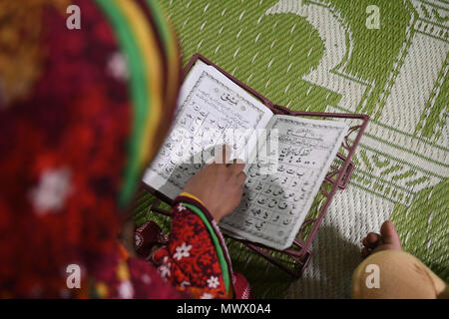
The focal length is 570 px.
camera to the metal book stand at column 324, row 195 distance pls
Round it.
32 in
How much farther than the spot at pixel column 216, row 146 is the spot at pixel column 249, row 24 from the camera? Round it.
9 in
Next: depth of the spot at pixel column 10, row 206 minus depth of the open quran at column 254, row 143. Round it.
-16 in
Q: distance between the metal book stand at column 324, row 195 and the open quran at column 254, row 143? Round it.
5 in
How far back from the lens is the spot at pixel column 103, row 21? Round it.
17 in
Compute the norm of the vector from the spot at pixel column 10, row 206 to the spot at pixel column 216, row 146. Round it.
17 in
